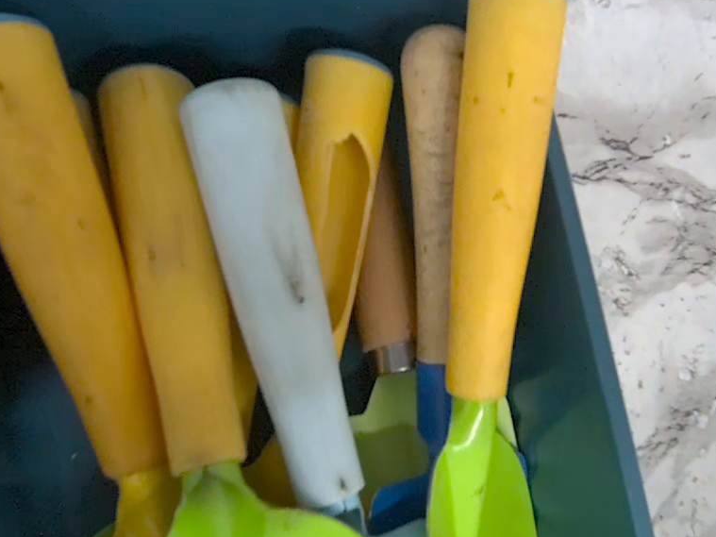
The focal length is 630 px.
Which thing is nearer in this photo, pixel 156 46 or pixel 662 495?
pixel 156 46

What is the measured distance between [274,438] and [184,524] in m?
0.029

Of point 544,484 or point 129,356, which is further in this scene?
point 544,484

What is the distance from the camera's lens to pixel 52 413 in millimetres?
193

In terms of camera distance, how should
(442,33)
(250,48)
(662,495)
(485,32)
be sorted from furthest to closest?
(662,495), (250,48), (442,33), (485,32)

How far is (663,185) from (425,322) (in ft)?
0.448

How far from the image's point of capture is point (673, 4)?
274mm

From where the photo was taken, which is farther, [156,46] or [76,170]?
[156,46]

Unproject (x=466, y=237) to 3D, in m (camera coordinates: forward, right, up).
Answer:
(0.163, 0.029, 0.007)

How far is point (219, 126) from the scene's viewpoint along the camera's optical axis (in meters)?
0.162

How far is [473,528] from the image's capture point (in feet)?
0.548

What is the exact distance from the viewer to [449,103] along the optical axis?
17.8 centimetres

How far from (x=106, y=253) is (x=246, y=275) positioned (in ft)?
0.106

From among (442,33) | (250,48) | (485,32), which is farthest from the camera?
(250,48)

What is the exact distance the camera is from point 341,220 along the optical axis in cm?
18.7

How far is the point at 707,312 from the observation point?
0.803 ft

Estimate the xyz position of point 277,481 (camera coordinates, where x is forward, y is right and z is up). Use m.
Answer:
(0.165, -0.020, -0.052)

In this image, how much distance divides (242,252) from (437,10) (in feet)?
0.285

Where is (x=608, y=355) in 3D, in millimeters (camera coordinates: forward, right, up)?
(162, 68, -22)

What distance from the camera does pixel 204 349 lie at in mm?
159

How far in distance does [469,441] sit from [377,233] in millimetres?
67

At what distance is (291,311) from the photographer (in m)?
0.159
